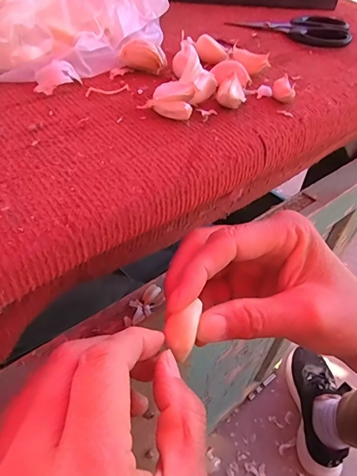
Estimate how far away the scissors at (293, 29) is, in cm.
36.4
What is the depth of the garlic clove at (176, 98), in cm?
24.2
